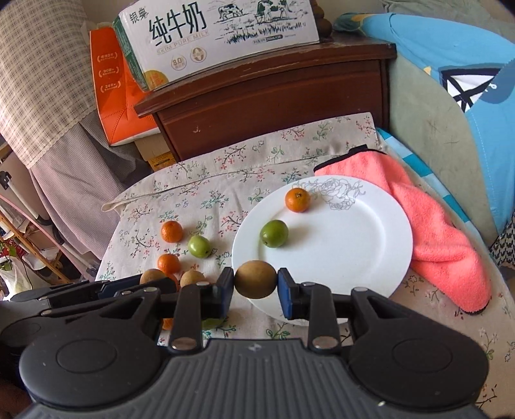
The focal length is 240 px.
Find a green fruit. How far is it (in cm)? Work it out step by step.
Pixel: (274, 231)
Edge pixels: (264, 244), (284, 223)
Size in pixels = sqrt((284 - 264)**2 + (244 - 223)**2) = 29 px
True size ~ 3.3 cm
Depth = focal length * true size / size in pixels = 240 * 3.3 / 29 = 27.3 cm
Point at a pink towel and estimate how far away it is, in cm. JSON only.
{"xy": [446, 258], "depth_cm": 17.5}
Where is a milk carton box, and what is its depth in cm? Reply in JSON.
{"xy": [169, 41], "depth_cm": 34.0}
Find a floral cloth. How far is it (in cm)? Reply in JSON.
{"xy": [208, 192], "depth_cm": 40.5}
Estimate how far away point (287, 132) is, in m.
0.40
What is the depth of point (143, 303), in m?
0.08
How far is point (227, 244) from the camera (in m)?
0.31
